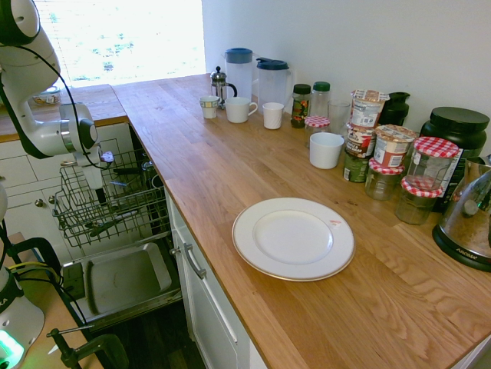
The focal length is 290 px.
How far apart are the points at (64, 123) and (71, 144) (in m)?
0.060
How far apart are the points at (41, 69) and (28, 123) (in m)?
0.185
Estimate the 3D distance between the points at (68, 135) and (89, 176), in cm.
14.7
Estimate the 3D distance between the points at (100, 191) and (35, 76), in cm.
44.5
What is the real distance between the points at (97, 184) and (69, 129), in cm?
19.1
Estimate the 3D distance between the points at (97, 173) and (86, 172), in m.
0.032
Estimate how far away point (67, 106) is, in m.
0.859
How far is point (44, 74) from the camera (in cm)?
64.0
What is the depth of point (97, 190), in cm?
99.1
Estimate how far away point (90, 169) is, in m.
0.902
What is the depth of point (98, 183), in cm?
92.1
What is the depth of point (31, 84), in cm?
65.1
